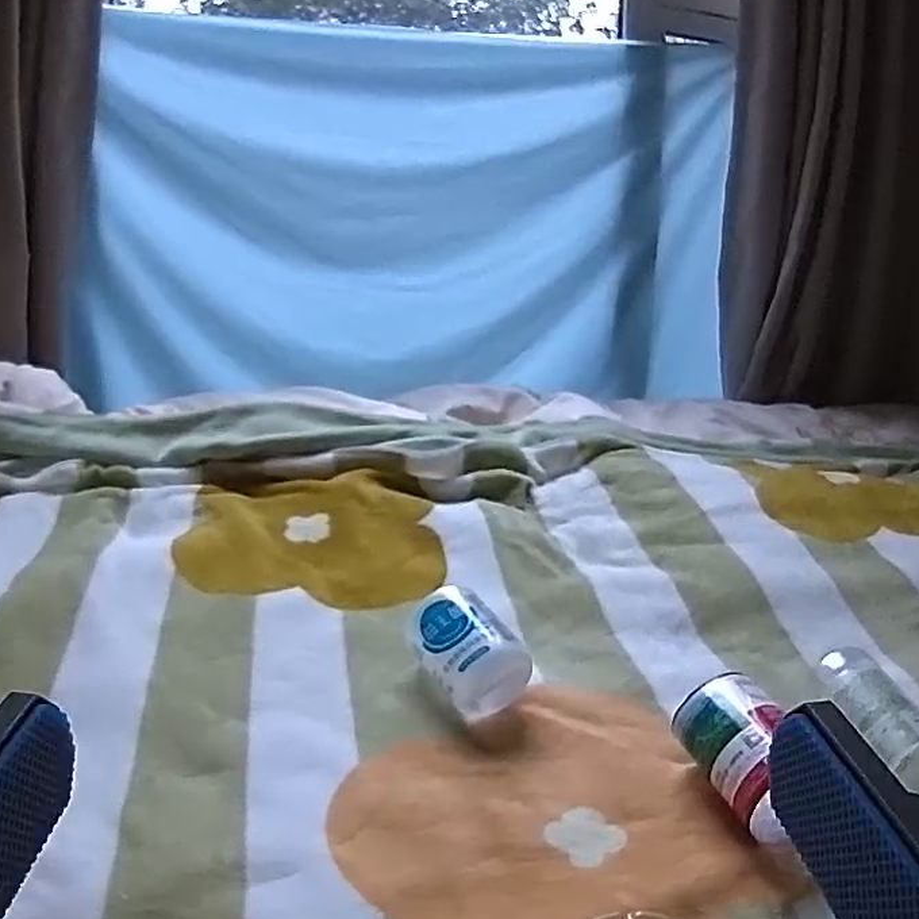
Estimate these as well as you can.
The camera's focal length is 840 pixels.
### Do you know how wide the white bottle located at (x=480, y=665) is (mm)?
58 mm.

### What's the depth to the white bottle located at (x=480, y=665) (mm)?
518 mm.

### Give the true size of the white bottle located at (x=480, y=665) along its longest axis. (in mm)
92 mm.

